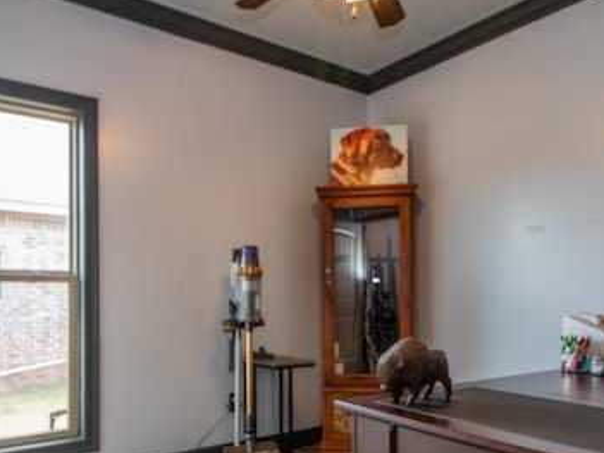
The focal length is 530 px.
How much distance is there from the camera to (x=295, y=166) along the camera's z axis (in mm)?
4093

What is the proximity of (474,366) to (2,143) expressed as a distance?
3217 millimetres

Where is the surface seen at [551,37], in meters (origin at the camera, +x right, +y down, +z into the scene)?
(1.50, -1.13, 3.33)

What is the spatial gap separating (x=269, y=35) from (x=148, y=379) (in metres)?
2.50

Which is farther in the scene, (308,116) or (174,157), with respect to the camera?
(308,116)

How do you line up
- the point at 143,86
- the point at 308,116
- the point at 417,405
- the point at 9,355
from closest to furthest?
the point at 417,405
the point at 9,355
the point at 143,86
the point at 308,116

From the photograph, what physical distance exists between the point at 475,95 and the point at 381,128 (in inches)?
26.7

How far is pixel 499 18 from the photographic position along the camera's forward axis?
3560mm

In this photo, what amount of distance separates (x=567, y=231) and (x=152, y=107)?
2.65 m

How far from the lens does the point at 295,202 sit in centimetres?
405

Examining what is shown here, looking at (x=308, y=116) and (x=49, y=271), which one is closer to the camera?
(x=49, y=271)

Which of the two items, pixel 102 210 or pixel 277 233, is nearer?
pixel 102 210

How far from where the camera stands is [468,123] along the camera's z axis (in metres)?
3.76

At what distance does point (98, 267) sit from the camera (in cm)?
310

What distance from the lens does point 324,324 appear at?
3.83 metres

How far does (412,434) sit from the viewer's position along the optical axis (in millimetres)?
1293

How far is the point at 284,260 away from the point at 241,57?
1.48 m

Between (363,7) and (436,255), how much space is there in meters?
1.74

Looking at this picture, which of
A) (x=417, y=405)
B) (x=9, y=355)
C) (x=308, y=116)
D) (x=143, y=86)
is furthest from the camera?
(x=308, y=116)

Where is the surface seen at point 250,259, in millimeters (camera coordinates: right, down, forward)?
(-330, 215, 3352)

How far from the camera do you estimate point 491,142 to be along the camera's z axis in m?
3.60

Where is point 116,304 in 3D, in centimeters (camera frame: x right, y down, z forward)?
(-112, 47, 314)

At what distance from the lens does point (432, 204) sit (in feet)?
13.0
